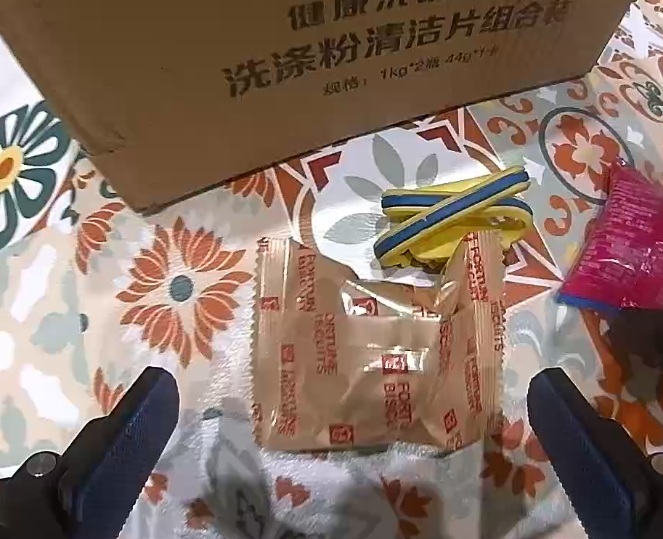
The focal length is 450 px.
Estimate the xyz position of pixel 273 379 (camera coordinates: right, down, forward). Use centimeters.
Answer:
(-1.8, 3.3, 13.0)

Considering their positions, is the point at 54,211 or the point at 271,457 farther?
the point at 54,211

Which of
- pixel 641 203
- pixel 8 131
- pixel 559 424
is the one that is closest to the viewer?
pixel 559 424

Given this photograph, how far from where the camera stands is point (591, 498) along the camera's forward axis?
7.2 centimetres

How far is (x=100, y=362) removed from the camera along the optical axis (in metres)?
0.15

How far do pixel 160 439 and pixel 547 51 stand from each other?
20.1cm

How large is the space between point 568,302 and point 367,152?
100 mm

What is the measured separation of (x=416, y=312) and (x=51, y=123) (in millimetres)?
211

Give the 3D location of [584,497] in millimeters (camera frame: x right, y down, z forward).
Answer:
(53, 49, 75)

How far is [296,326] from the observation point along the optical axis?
5.11 inches

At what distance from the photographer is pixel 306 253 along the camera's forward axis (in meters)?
0.14

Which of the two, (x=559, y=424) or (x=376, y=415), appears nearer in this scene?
(x=559, y=424)

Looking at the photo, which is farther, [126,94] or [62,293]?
[62,293]

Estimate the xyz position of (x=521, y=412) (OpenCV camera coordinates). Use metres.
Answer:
(0.066, 0.051, 0.141)

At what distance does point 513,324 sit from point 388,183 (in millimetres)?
73

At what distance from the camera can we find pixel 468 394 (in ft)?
0.43

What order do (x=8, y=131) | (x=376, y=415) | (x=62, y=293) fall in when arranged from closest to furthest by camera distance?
(x=376, y=415), (x=62, y=293), (x=8, y=131)

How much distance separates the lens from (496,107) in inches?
7.32

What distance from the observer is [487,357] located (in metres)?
0.14

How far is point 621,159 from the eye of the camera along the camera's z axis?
0.549 ft

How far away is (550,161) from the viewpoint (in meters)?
0.17

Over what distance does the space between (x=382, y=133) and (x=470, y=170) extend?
1.58 inches

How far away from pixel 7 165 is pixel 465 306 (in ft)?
0.76
